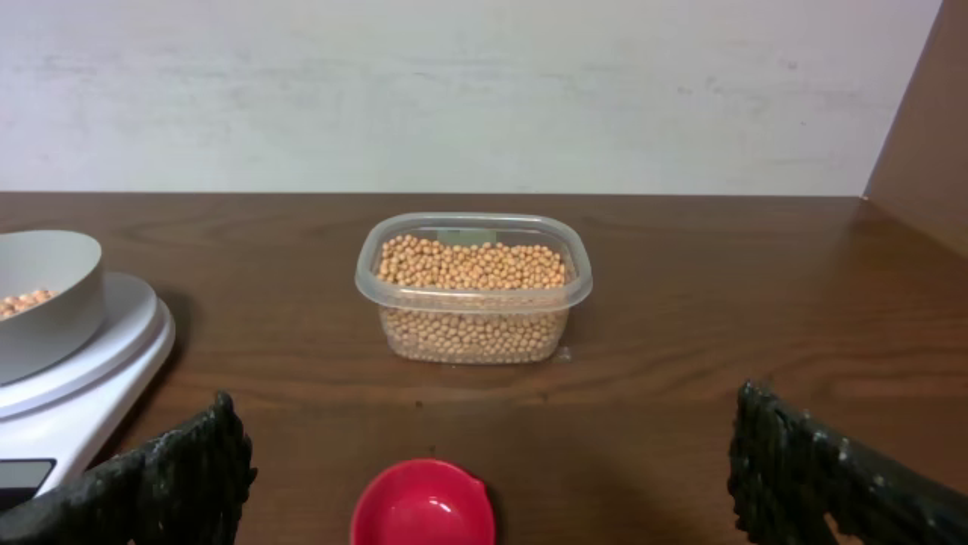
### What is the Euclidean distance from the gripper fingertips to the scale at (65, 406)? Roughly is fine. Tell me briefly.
Close to 30 cm.

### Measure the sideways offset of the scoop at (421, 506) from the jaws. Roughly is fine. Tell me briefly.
3 cm to the left.

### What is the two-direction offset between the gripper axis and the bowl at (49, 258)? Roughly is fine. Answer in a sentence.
The gripper should go 29 cm to the left and 6 cm down.

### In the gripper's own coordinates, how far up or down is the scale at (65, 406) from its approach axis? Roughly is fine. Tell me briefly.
Move 11 cm down.

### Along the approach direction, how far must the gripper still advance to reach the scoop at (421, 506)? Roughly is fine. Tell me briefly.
About 10 cm along the axis.

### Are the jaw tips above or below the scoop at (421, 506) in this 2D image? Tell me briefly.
In the 2D image, the jaw tips are above the scoop at (421, 506).

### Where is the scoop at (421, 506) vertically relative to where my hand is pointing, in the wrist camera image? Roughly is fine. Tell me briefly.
Looks like 13 cm down.

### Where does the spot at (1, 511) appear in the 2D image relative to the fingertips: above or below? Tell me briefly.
The spot at (1, 511) appears below the fingertips in the 2D image.

